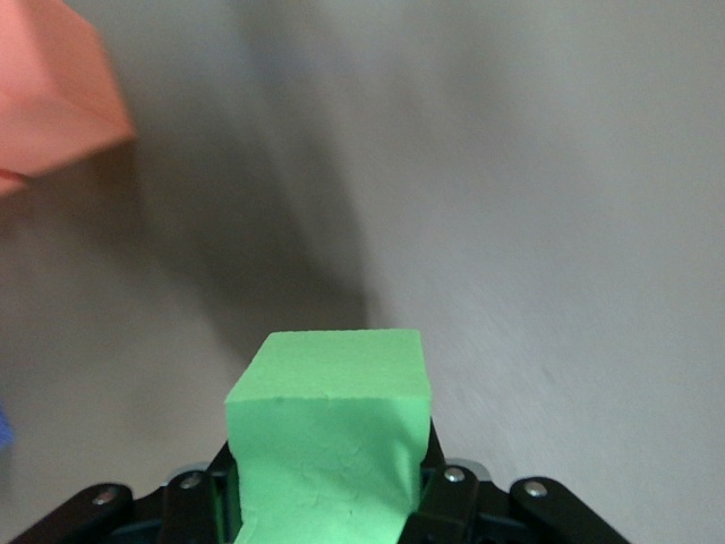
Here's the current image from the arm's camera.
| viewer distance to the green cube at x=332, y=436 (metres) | 0.117 |
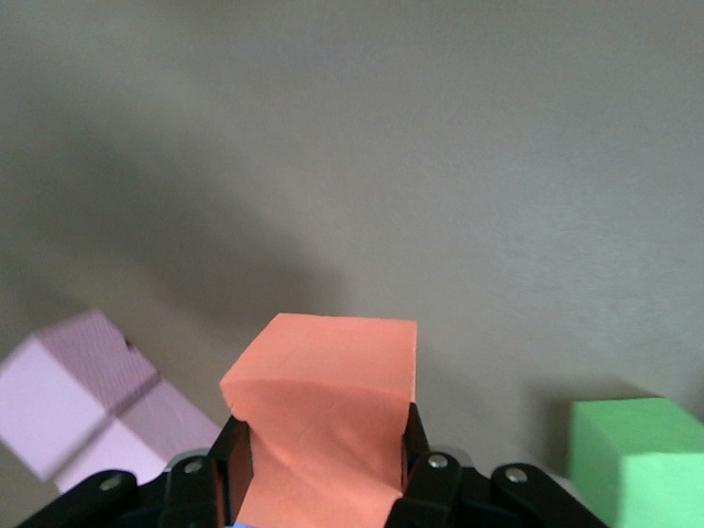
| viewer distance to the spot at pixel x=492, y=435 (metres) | 0.291 |
